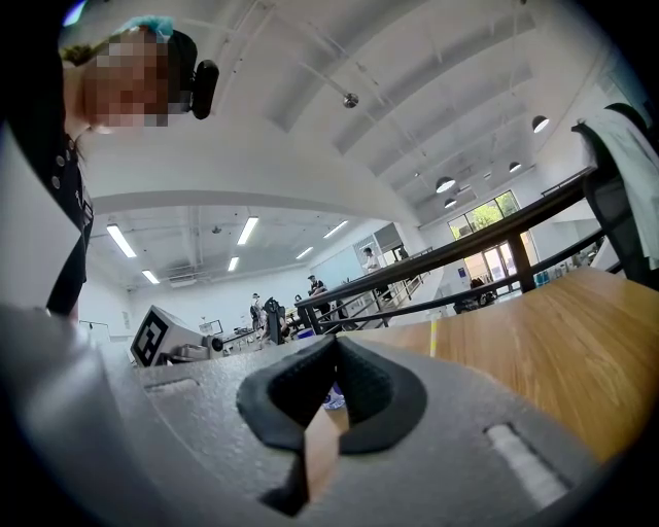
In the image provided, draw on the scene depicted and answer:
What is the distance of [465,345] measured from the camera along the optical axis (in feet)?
1.04

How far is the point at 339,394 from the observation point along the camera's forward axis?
314 mm

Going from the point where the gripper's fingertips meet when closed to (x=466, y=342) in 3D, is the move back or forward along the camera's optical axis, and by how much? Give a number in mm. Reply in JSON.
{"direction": "forward", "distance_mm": 219}

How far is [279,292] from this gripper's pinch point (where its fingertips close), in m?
6.38

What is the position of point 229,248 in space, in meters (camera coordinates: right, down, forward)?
(-3.606, -0.441, 4.892)

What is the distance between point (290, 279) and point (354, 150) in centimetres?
513.2

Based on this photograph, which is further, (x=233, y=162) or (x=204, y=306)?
(x=204, y=306)

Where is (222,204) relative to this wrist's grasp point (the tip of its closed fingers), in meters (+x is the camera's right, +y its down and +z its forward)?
(-1.168, -0.667, 1.322)

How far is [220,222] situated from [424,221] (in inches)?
289.03

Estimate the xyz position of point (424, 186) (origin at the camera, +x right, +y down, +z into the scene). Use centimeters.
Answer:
(350.9, -281.3, 506.2)

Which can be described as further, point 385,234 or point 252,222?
point 385,234

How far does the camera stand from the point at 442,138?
3054 mm

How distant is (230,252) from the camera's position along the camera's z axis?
5.16m

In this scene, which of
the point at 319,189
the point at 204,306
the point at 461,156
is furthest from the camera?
the point at 204,306

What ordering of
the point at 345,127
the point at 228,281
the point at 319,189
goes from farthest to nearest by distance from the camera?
the point at 228,281 → the point at 345,127 → the point at 319,189

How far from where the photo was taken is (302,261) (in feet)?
22.17

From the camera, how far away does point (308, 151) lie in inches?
93.21

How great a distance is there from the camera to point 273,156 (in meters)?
1.80

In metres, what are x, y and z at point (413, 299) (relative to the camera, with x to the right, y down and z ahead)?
(1.847, 0.860, 3.248)

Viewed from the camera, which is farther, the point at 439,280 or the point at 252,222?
the point at 439,280

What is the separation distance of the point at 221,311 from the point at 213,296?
2.118ft

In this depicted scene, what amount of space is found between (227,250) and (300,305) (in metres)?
5.03

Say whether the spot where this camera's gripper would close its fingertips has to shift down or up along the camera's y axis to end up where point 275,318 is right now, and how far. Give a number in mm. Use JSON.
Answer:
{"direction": "down", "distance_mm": 535}

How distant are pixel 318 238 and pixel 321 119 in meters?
4.26

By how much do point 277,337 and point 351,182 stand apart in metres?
3.03

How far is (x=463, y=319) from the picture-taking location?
1.443ft

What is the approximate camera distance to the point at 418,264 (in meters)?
0.69
